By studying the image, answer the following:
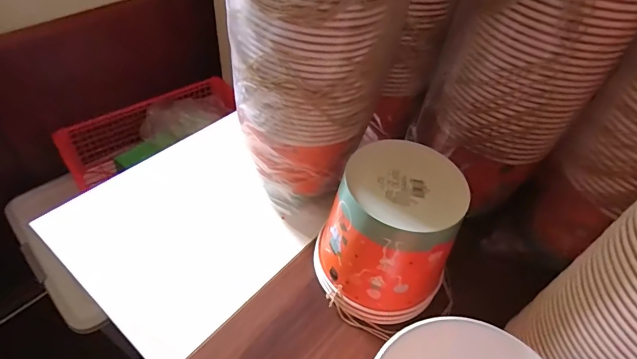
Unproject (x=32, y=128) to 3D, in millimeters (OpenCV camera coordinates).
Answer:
(-742, -132, 1010)

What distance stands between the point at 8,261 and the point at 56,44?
2.141 ft

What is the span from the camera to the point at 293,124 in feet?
1.464

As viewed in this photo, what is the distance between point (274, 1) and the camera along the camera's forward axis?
0.358m

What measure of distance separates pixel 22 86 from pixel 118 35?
26.5 centimetres

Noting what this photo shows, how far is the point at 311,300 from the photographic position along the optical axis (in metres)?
0.479

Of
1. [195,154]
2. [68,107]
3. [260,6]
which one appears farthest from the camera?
[68,107]

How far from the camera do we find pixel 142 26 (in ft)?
3.570

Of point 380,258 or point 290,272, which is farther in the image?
point 290,272

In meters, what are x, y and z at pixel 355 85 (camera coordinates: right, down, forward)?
(0.040, -0.102, 0.423)

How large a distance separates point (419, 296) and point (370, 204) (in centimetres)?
13.9

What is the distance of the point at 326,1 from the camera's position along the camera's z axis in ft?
1.135

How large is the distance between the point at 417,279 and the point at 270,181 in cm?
22.8

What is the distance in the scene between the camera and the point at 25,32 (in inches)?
32.00

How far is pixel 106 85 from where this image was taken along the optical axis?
1.137 meters

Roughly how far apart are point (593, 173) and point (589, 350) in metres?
0.193

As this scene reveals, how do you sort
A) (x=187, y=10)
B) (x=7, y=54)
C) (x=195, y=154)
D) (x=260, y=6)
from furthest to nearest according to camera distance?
(x=187, y=10), (x=7, y=54), (x=195, y=154), (x=260, y=6)

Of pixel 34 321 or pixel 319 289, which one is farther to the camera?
pixel 34 321

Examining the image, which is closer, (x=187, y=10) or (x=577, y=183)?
(x=577, y=183)

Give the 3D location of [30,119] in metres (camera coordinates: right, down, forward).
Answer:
(-0.731, -0.152, 0.985)

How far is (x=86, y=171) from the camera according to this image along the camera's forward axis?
106.8cm

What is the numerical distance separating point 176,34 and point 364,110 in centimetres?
95.1

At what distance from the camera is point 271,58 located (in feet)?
1.320
